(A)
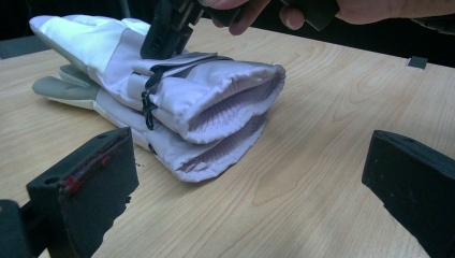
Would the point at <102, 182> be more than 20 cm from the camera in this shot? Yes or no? no
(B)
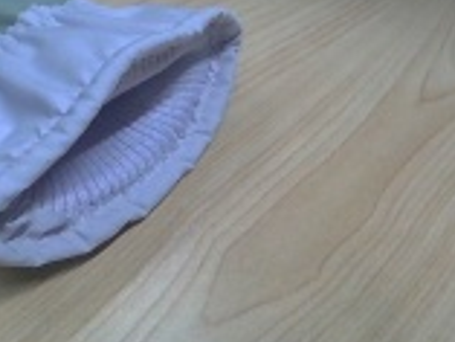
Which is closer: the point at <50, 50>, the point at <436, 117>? the point at <50, 50>
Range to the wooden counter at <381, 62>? 26.0 cm
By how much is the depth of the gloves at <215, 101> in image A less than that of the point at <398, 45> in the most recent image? 12.0 cm
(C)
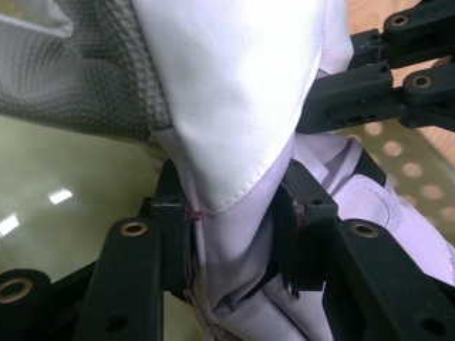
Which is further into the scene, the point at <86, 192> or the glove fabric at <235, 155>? the point at <86, 192>
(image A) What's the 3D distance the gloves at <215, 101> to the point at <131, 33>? 11.0 cm
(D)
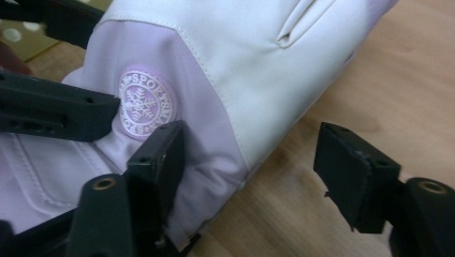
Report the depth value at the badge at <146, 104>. 9.8 cm
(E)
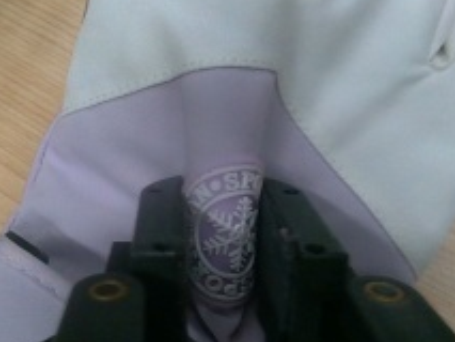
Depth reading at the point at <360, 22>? 11.3 cm
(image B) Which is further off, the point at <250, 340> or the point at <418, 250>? the point at <418, 250>
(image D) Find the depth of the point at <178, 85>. 9.7 cm
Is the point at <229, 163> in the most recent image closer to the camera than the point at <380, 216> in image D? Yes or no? no
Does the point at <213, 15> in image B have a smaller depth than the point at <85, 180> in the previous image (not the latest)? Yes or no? no
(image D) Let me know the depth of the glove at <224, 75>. 9.3 cm
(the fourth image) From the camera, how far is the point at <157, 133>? 8.0 cm
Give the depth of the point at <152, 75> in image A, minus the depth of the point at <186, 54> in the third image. 10.4 cm
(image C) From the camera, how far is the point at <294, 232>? 7.6 cm
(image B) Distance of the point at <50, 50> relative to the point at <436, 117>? 13.7 cm
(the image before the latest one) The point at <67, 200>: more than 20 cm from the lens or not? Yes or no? no
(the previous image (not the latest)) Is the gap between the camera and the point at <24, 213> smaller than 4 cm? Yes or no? no
